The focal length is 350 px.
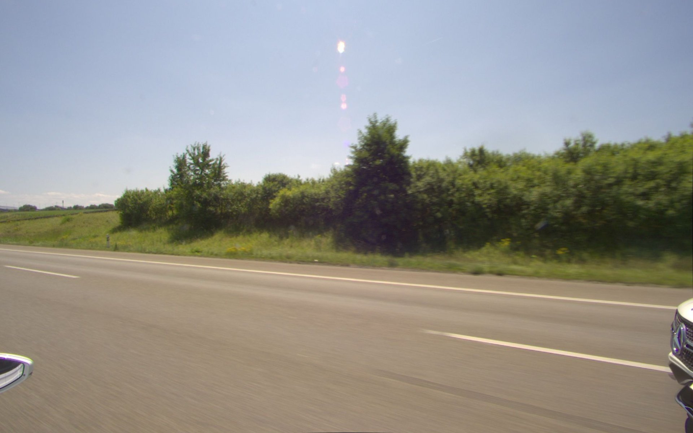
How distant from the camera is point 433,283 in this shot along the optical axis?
9647 millimetres

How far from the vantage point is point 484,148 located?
23451mm

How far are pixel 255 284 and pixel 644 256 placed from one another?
15.5 m

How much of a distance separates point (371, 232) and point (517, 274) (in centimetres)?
1004

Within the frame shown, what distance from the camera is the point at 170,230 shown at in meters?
33.4

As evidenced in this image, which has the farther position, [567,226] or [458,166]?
[458,166]

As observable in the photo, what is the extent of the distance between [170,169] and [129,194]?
5.87 meters

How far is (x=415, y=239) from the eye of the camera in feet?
67.7

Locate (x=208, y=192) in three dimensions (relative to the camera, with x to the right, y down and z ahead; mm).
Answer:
(-12310, -2650, 31487)

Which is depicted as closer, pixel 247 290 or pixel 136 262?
pixel 247 290

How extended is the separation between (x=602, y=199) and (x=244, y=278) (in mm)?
15835

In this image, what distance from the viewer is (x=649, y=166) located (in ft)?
52.6

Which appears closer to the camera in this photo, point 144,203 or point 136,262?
point 136,262

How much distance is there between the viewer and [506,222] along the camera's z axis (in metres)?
19.7

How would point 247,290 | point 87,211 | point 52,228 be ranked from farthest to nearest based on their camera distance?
point 87,211, point 52,228, point 247,290

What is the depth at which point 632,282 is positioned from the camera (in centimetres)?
984

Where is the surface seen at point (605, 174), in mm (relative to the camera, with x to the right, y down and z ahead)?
(11722, -2133, 16040)

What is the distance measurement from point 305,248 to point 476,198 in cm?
963

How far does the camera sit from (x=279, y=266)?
44.7ft

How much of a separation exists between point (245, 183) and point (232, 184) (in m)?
1.15

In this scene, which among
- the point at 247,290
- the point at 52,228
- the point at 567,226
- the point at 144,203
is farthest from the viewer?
the point at 52,228

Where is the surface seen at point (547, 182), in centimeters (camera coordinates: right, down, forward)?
(996, -192, 1759)

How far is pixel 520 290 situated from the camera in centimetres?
853
